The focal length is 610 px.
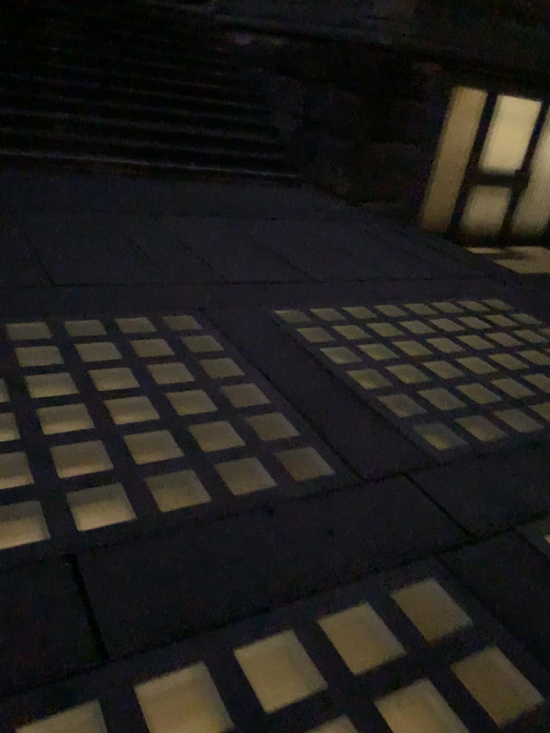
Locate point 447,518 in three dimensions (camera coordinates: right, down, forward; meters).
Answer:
(0.65, 0.60, 2.26)

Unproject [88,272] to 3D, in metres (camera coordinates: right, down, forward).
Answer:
(-1.21, -0.56, 3.94)

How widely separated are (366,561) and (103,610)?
85cm

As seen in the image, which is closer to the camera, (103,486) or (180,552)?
(180,552)

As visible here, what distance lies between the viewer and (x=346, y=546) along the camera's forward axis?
2.04 meters

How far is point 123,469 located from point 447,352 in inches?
89.5

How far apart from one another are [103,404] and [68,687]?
51.4 inches

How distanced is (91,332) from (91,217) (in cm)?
208

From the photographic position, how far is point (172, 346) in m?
3.18

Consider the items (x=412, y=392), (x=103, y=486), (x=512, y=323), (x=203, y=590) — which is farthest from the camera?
(x=512, y=323)

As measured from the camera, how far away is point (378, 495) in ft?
7.62

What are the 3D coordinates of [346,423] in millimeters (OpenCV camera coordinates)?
(333, 299, 2771)

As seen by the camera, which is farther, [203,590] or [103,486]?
[103,486]

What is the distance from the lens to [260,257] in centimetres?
488

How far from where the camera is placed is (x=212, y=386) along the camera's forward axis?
288 centimetres

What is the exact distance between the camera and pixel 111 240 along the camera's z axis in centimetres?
455

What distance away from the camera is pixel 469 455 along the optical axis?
2709mm

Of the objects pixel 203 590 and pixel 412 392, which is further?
pixel 412 392

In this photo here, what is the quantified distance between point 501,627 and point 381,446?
94cm

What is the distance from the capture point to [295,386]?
3.01 meters

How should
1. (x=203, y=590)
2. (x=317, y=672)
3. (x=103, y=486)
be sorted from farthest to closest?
(x=103, y=486) > (x=203, y=590) > (x=317, y=672)

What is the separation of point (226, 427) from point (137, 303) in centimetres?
135

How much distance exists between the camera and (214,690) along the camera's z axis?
1.48 meters
